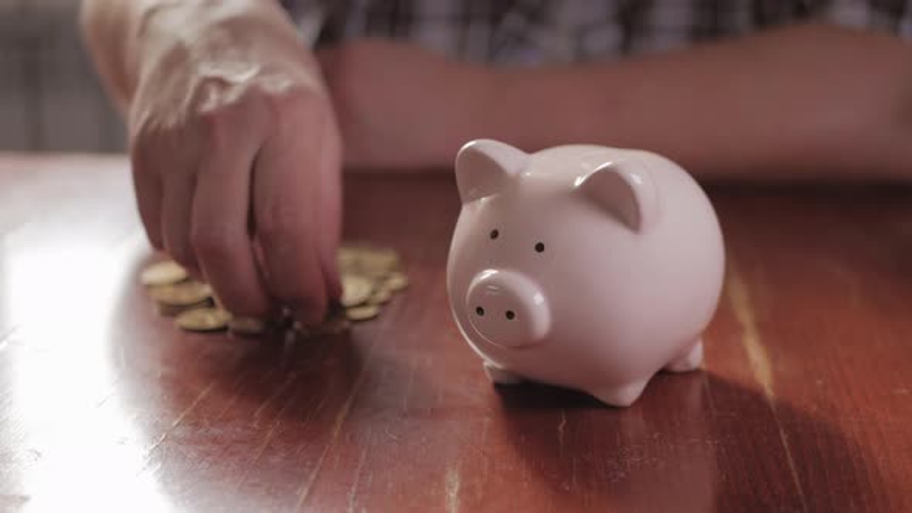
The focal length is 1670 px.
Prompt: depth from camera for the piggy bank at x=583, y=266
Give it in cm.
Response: about 52 centimeters

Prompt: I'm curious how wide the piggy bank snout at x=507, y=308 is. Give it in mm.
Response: about 29 millimeters

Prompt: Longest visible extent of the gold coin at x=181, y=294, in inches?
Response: about 1 inch

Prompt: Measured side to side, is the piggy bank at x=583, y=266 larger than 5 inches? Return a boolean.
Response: false

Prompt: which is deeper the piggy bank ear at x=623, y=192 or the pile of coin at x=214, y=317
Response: the pile of coin

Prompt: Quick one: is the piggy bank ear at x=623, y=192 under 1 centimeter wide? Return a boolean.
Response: false

